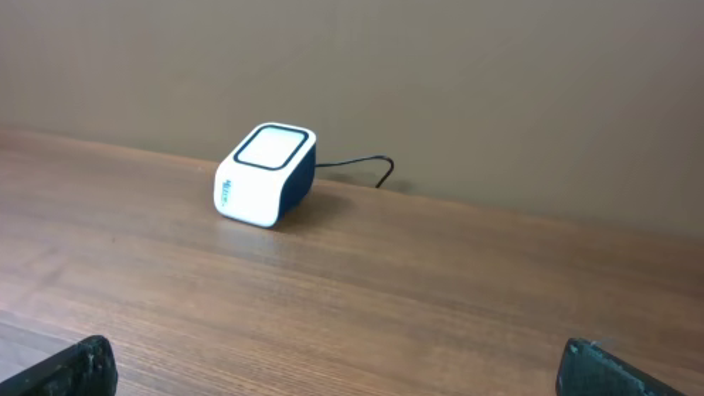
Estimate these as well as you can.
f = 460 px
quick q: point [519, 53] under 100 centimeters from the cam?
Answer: yes
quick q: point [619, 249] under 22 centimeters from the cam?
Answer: no
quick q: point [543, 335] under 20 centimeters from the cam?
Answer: no
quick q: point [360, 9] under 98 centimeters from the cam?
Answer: yes
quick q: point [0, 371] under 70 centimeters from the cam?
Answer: yes
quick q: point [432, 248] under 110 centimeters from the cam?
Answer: yes
